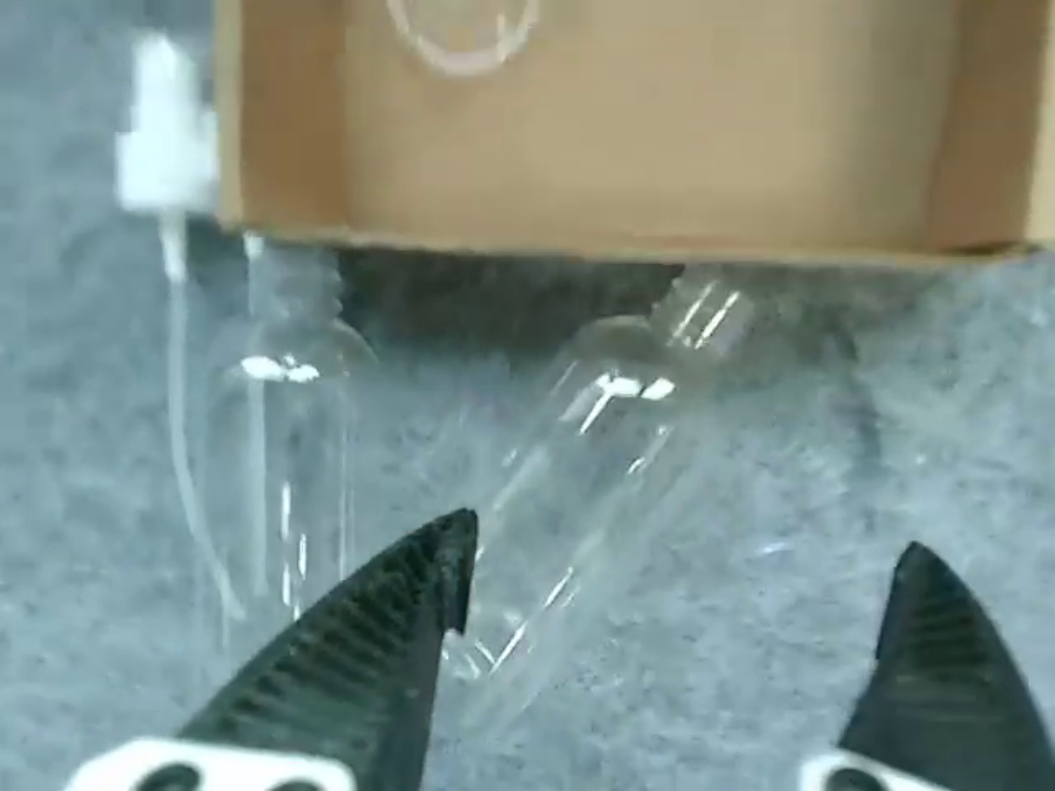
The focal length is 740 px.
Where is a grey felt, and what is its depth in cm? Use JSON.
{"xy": [881, 412], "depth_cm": 16.6}
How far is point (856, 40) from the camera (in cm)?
15.9
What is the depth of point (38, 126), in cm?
20.3
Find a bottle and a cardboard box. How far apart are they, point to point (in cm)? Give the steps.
Bottle: pixel (566, 534), depth ≈ 18.4 cm
Cardboard box: pixel (661, 131), depth ≈ 16.9 cm
Gap in the image plane ≈ 9.7 cm
Depth gap = 18.4 − 16.9 = 1.5 cm
Distance = √(gap in the image plane² + depth gap²) = √(9.7² + 1.5²) = 9.8 cm
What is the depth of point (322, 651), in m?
0.085
